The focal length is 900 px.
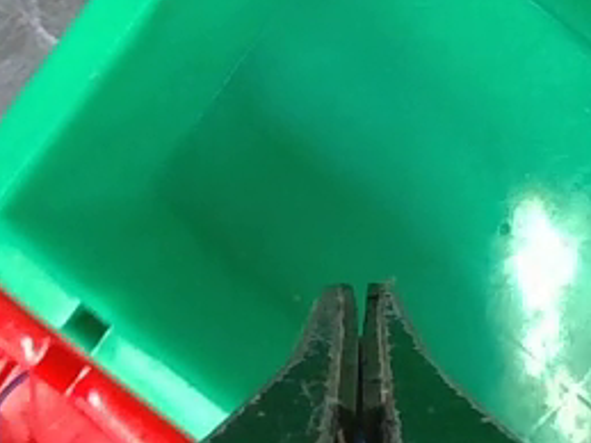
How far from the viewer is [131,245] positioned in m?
0.188

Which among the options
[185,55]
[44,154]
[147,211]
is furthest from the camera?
[147,211]

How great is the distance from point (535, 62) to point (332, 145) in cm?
5.5

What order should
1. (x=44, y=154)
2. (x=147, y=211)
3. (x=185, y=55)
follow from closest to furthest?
1. (x=44, y=154)
2. (x=185, y=55)
3. (x=147, y=211)

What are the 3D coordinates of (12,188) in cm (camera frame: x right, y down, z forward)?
(-5.0, -0.6, 16.2)

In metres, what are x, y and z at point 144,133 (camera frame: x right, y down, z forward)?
(-0.032, -0.019, 0.197)

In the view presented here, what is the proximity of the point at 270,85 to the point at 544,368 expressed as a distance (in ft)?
0.330

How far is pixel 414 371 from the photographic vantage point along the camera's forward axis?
107 millimetres

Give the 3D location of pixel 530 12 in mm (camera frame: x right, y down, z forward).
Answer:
(58, -52, 215)

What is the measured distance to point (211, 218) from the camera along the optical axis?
0.235 metres

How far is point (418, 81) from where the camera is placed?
0.729 feet

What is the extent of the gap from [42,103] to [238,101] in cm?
7.8

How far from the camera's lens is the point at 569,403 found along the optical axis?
0.224 metres

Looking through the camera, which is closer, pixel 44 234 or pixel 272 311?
pixel 44 234

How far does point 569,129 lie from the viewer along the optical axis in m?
0.217

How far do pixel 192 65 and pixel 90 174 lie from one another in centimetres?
3.6

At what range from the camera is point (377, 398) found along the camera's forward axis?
0.324 ft

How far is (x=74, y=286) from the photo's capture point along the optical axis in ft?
0.533

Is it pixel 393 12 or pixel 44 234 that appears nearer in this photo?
pixel 44 234

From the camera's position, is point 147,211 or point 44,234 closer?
point 44,234

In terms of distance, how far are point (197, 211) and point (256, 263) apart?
0.81 inches

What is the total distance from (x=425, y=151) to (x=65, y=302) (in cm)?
10.1

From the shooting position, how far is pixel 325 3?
22.4 centimetres
